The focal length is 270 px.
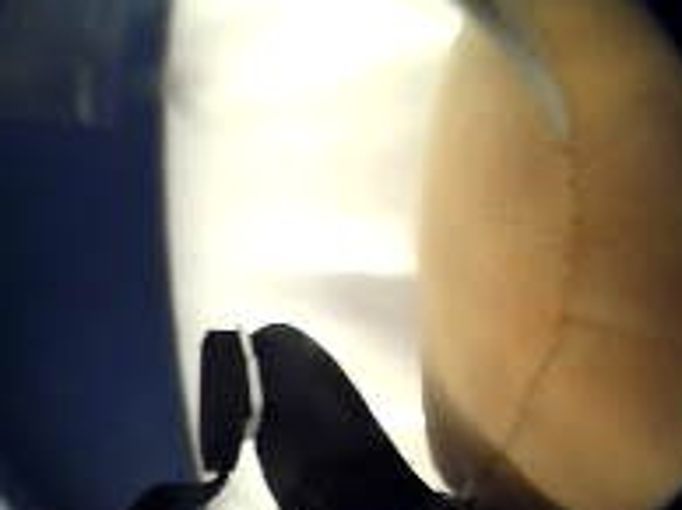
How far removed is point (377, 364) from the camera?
0.374ft

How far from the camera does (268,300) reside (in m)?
0.116

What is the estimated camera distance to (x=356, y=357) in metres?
0.115

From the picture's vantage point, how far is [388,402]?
116 millimetres

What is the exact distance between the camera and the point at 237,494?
14.2cm

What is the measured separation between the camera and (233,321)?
12.0 centimetres
